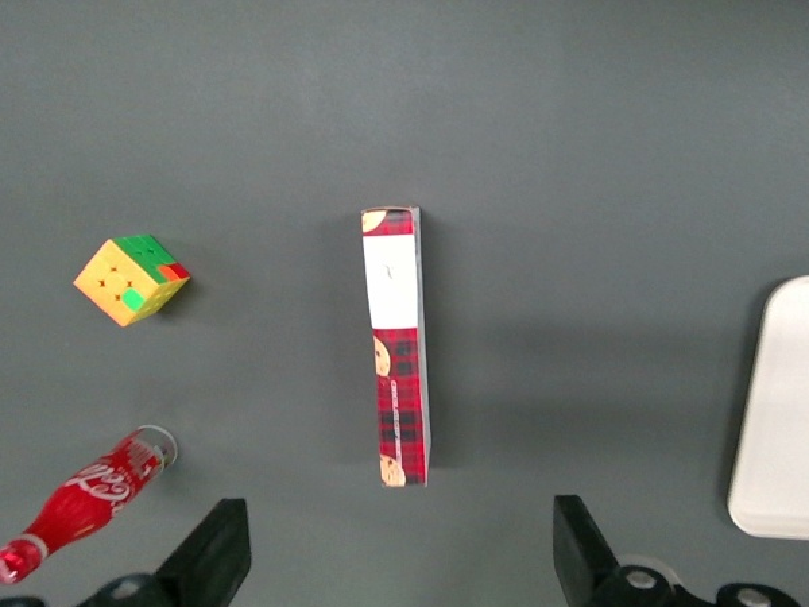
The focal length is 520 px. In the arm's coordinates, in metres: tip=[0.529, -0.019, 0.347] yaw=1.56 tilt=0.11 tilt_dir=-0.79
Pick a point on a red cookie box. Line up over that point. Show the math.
Red cookie box: at (401, 366)
Going straight down, the gripper lands at: (446, 299)
Error right in the image ≈ -0.035 m
Error up in the image ≈ -0.039 m
Image right, in the arm's axes = (cos(yaw), sin(yaw)) = (cos(1.56), sin(1.56)) = (0.011, 1.000)
Image up, in the arm's axes = (-sin(yaw), cos(yaw)) = (-1.000, 0.011)
Move = error right * image right + error up * image up = -0.035 * (0.011, 1.000) + (-0.039) * (-1.000, 0.011) = (0.039, -0.035) m
Target = tip + move = (0.529, -0.019) + (0.039, -0.035) = (0.568, -0.054) m
Length of the move = sqrt(0.039^2 + (-0.035)^2) = 0.052 m
Lined up before the move (within 0.02 m)? 0.052 >= 0.02, so no
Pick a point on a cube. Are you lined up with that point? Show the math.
Cube: at (130, 279)
Going straight down, the gripper lands at: (446, 299)
Error right in the image ≈ -0.276 m
Error up in the image ≈ 0.028 m
Image right, in the arm's axes = (cos(yaw), sin(yaw)) = (cos(1.56), sin(1.56)) = (0.011, 1.000)
Image up, in the arm's axes = (-sin(yaw), cos(yaw)) = (-1.000, 0.011)
Move = error right * image right + error up * image up = -0.276 * (0.011, 1.000) + 0.028 * (-1.000, 0.011) = (-0.031, -0.276) m
Target = tip + move = (0.529, -0.019) + (-0.031, -0.276) = (0.498, -0.295) m
Length of the move = sqrt((-0.031)^2 + (-0.276)^2) = 0.278 m
Lined up (within 0.02 m)? 0.278 >= 0.02, so no
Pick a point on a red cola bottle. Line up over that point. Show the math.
Red cola bottle: at (81, 493)
Going straight down, the gripper lands at: (446, 299)
Error right in the image ≈ -0.312 m
Error up in the image ≈ -0.148 m
Image right, in the arm's axes = (cos(yaw), sin(yaw)) = (cos(1.56), sin(1.56)) = (0.011, 1.000)
Image up, in the arm's axes = (-sin(yaw), cos(yaw)) = (-1.000, 0.011)
Move = error right * image right + error up * image up = -0.312 * (0.011, 1.000) + (-0.148) * (-1.000, 0.011) = (0.145, -0.314) m
Target = tip + move = (0.529, -0.019) + (0.145, -0.314) = (0.674, -0.333) m
Length of the move = sqrt(0.145^2 + (-0.314)^2) = 0.346 m
Lined up before the move (within 0.02 m)? 0.346 >= 0.02, so no
